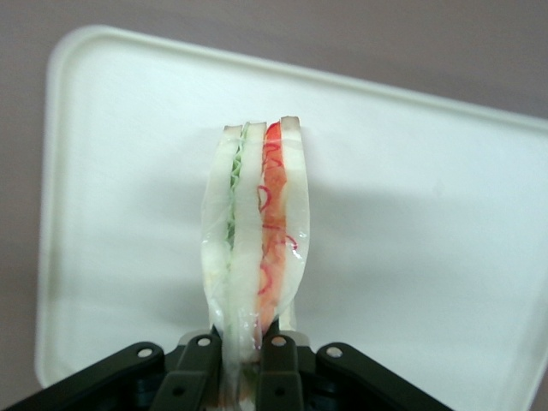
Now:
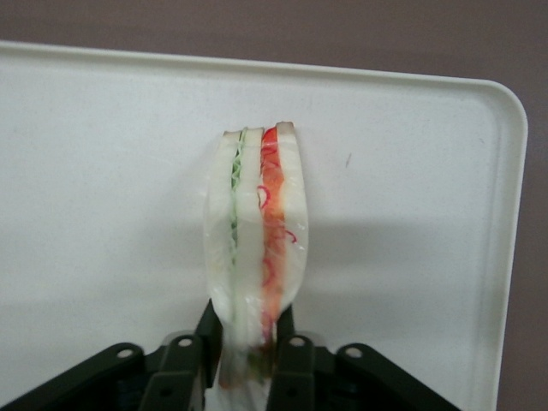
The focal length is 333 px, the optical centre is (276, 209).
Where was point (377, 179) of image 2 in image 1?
[462, 210]
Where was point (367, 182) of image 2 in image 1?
[453, 212]
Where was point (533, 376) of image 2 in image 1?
out of view
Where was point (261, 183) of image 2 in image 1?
moved
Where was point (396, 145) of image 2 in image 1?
[488, 181]
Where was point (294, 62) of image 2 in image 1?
[411, 88]
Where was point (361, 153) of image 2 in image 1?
[454, 184]
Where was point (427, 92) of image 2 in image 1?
[530, 135]
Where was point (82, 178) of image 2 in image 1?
[194, 170]
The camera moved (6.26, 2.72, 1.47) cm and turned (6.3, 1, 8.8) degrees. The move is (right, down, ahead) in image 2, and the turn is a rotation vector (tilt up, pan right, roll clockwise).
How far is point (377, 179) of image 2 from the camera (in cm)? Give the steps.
Same point in image 1: (462, 210)
Lens distortion: small
Without the rotation = (462, 210) rotated by (-6.3, -1, -8.8) degrees = (456, 219)
Parallax in x = 456 - 377 = 79 px
Pixels from centre = 456 - 276 = 180 px
Depth = (focal length * move right - pixels from centre * move ahead) / parallax = (333 * 6.26 - 180 * 1.47) / 79 = (2084.58 - 264.6) / 79 = 1819.98 / 79 = 23.0 cm
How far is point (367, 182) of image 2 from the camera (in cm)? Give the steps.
Same point in image 1: (453, 212)
Lens distortion: small
Without the rotation = (453, 212) rotated by (-6.3, -1, -8.8) degrees = (447, 222)
Parallax in x = 447 - 367 = 80 px
Pixels from centre = 447 - 276 = 171 px
Depth = (focal length * move right - pixels from centre * move ahead) / parallax = (333 * 6.26 - 171 * 1.47) / 80 = (2084.58 - 251.37) / 80 = 1833.21 / 80 = 22.9 cm
